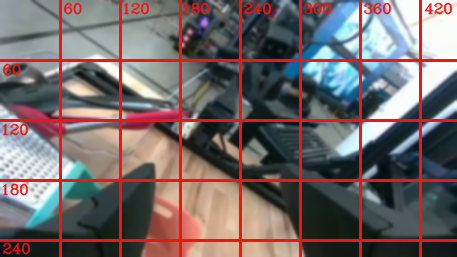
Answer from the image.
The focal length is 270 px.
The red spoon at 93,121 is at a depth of 0.46 m.
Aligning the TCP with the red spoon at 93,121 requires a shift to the left.
